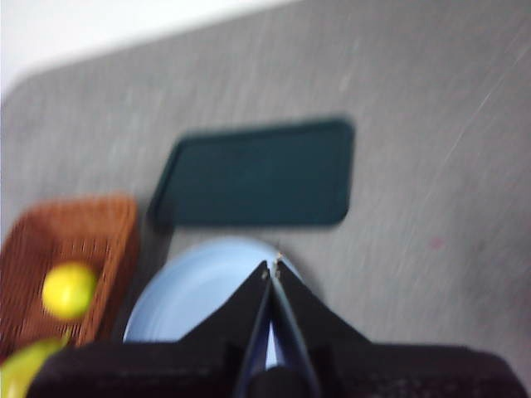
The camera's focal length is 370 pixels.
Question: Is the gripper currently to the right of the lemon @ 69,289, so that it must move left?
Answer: Yes

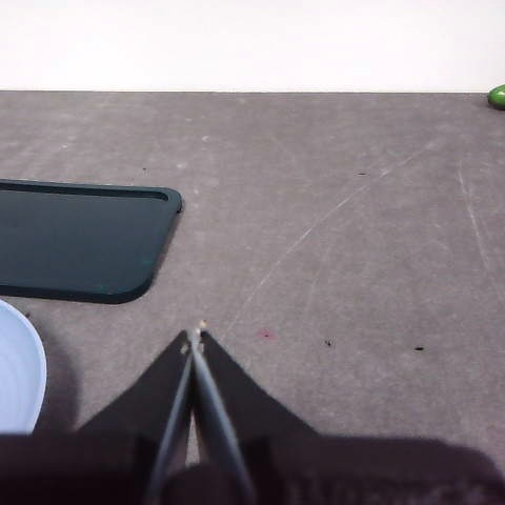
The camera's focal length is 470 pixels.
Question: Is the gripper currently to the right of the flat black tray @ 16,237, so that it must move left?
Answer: Yes

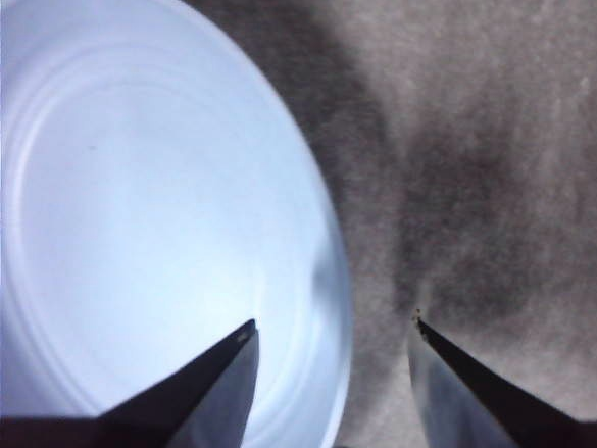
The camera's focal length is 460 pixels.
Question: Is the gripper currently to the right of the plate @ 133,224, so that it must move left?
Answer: Yes

